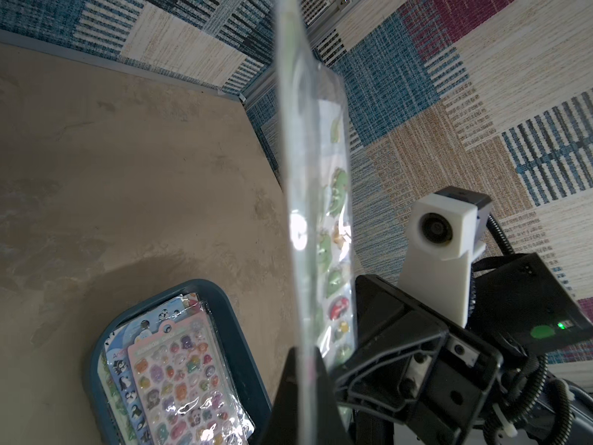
Prompt: 0.3 metres — is the surface at (x=455, y=333) closer than that to the camera?
Response: yes

Prompt: camera distance: the surface at (x=476, y=105) less than the surface at (x=76, y=363)?
Response: no

Prompt: Which has the larger distance to the camera, the surface at (x=409, y=291) or the surface at (x=62, y=68)?
Response: the surface at (x=62, y=68)

Prompt: How far does the surface at (x=196, y=136) lie from the point of view of this shot in meters?
Response: 0.517 metres

Prompt: What is the depth value of the surface at (x=28, y=97) in meters?
Response: 0.316 metres

Prompt: What distance separates the surface at (x=409, y=291) from the surface at (x=455, y=333) in meters?
Response: 0.037 metres

Prompt: The surface at (x=28, y=97) to the surface at (x=476, y=105), how far in meters?
Response: 0.745 metres

Prompt: how far is it the surface at (x=196, y=136) to the surface at (x=76, y=363)
(Unit: meters)
Response: 0.393 metres

